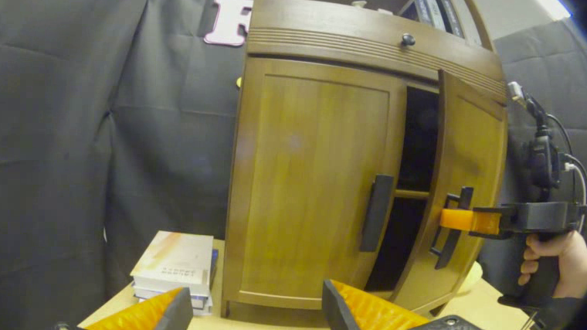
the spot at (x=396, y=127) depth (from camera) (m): 0.123
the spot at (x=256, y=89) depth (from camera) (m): 0.119
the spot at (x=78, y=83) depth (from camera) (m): 0.185
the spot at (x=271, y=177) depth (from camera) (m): 0.124
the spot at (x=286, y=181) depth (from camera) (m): 0.125
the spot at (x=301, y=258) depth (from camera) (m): 0.129
